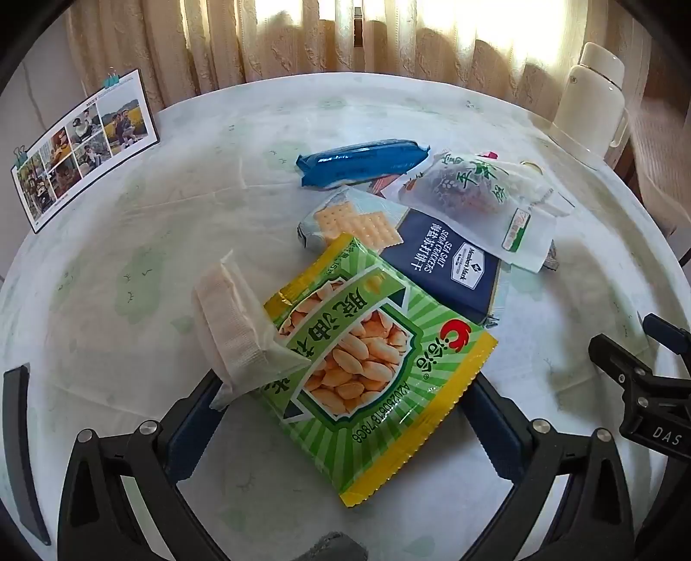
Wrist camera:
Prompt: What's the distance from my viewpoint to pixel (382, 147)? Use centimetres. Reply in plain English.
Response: Roughly 16.8 centimeters.

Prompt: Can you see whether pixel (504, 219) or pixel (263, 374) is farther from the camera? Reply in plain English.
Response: Probably pixel (504, 219).

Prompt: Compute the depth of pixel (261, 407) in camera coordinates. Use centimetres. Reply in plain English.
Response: The camera is 10.4 centimeters from pixel (261, 407).

